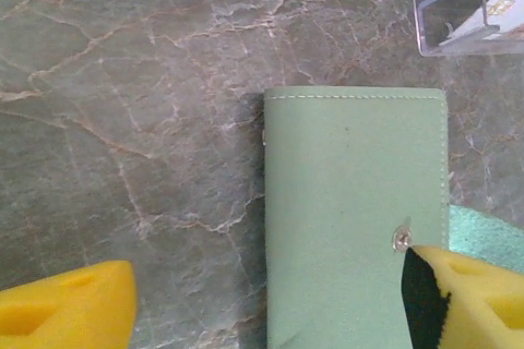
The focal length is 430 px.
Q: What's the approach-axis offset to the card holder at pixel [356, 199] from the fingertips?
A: 43 millimetres
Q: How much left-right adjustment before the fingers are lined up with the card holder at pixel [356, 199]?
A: right: 28 millimetres
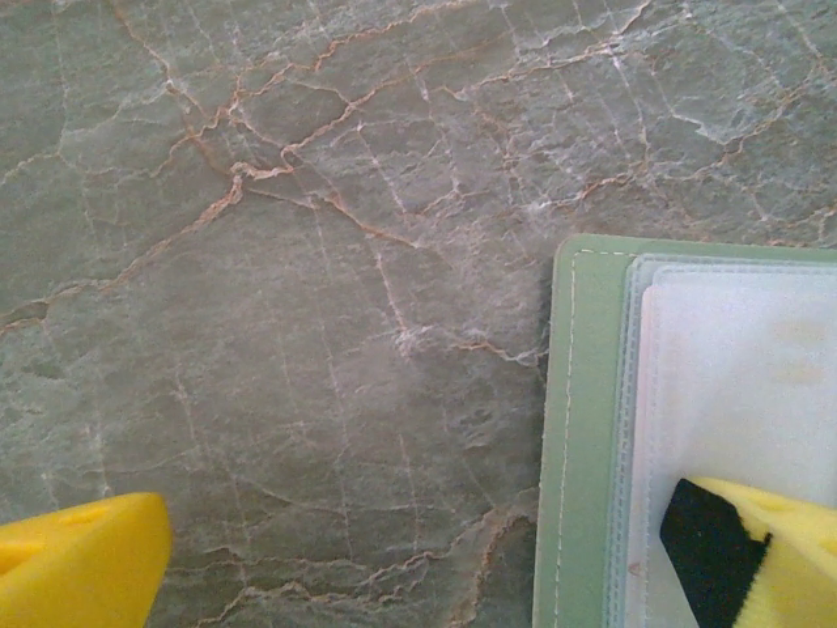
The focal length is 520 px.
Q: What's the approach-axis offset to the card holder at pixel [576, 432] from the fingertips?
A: 14 millimetres
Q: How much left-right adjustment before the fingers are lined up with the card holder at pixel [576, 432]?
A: right: 31 millimetres
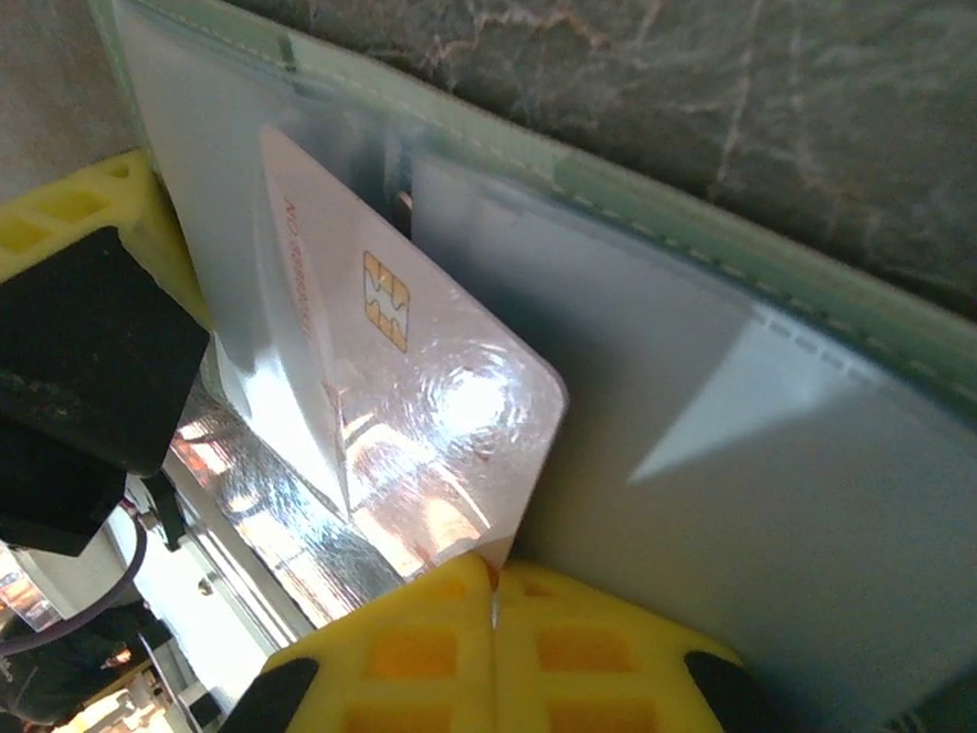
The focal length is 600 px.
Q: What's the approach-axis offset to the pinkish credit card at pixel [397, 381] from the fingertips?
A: 9 millimetres
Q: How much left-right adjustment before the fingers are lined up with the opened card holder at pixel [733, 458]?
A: right: 24 millimetres
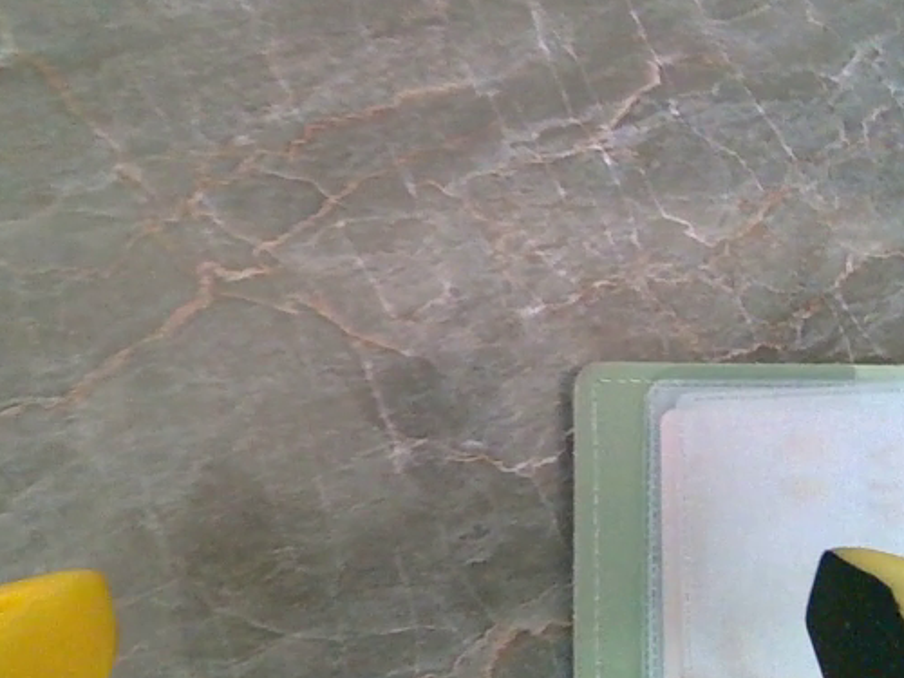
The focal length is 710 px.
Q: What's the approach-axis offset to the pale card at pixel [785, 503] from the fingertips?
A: 39 millimetres
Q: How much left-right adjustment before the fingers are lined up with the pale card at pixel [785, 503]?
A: right: 63 millimetres
